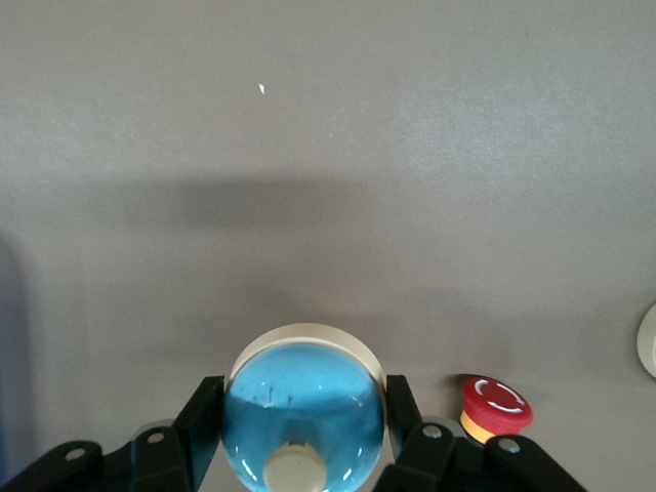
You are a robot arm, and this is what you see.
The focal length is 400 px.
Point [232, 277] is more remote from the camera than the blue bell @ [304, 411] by 11.4 centimeters.
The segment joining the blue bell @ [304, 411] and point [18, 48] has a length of 25.3 centimeters.
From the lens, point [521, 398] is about 22.4 centimeters away.
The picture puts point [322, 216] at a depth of 22.6 centimeters.
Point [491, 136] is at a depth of 21.1 centimeters.
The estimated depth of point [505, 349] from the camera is 23.4 centimeters.
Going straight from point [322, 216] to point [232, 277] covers 6.6 centimeters.
